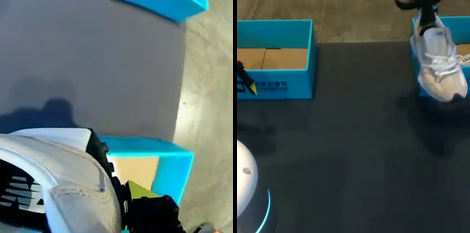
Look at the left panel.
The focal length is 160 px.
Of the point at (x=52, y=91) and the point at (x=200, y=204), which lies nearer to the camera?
point at (x=52, y=91)
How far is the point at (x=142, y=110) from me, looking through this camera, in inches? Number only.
17.8
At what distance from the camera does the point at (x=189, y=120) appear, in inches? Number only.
60.8
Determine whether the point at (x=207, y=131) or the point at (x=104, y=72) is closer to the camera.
point at (x=104, y=72)
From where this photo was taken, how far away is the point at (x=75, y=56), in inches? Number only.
14.5
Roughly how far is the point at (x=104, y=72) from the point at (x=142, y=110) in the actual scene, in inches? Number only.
6.1
